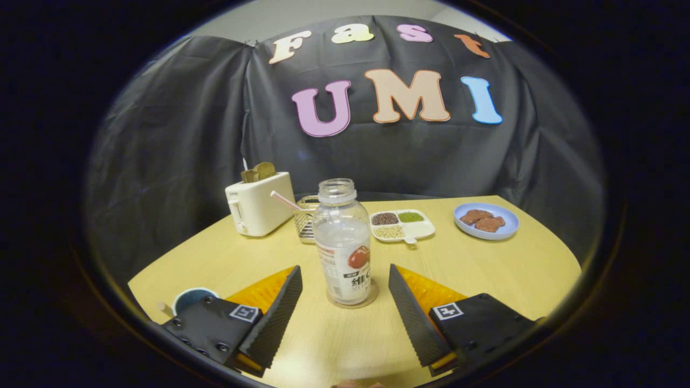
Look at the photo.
In this image, the depth of the spot at pixel 208,228 is roughly 50 cm.
The range from the camera to the spot at pixel 401,297 is 10 cm.
The 3D distance between the spot at pixel 310,160 and the spot at pixel 437,191 comes to 61 cm.
Seen from the camera, the spot at pixel 273,95 lies further off than the spot at pixel 482,210 by about 34 cm.
The spot at pixel 310,160 appears at a camera distance of 81 cm.
Along the camera's viewing axis, the spot at pixel 437,191 is 69 cm out.
The spot at pixel 360,208 lies at roughly 18 cm from the camera.
